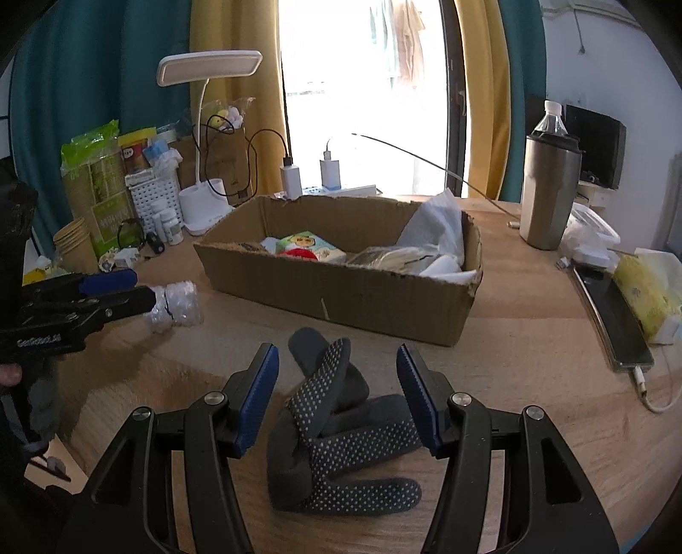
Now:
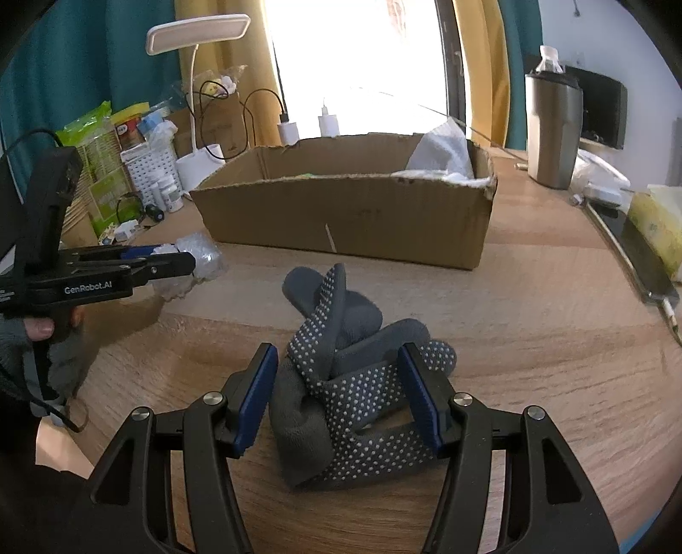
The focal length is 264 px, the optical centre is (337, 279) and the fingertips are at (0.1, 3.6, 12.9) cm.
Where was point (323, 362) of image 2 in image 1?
[318, 424]
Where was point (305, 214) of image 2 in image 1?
[303, 287]
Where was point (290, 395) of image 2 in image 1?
[286, 443]
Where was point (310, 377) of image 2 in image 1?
[305, 434]
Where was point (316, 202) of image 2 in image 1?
[314, 280]
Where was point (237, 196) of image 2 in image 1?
[239, 260]
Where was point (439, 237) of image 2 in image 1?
[423, 321]
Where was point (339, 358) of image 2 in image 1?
[330, 422]
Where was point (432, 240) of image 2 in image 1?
[417, 322]
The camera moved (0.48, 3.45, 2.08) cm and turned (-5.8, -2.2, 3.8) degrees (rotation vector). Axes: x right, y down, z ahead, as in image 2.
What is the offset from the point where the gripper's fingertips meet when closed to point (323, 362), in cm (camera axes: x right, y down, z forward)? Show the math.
Match in image 1: (318, 424)
Lens distortion: too large to triangulate
Depth ≈ 12.0 cm
Right of the camera ≈ -0.6 cm
Down from the camera ≈ 4.0 cm
From the fingertips = (right, down, depth) - fingertips = (-0.6, 4.0, 12.0) - (0.1, 3.6, 12.9) = (-0.7, 0.4, -0.9) cm
If I closed now, would that point be between the fingertips? yes
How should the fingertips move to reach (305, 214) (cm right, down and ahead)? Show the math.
Match in image 1: (303, 287)
Lens distortion: small
Corrected for the turn = (303, 287) rotated by (5.8, 2.2, -3.8) degrees = (313, 262)
Shift in y = 262 - 214 = 48 px
Pixels from centre = 262 - 279 = -17 px
Depth = (focal length × move down - pixels from centre × move ahead) / shift = (264 × 3.45 - (-17) × 2.08) / 48 = (910.8 - (-35.36)) / 48 = 946.16 / 48 = 19.7 cm
Right of the camera ≈ -2.4 cm
Down from the camera ≈ -5.0 cm
From the fingertips = (right, down, depth) - fingertips = (-2.4, -5.0, 19.7) - (0.1, 3.6, 12.9) = (-2.5, -8.6, 6.8) cm
If I closed now, would that point be between the fingertips? no
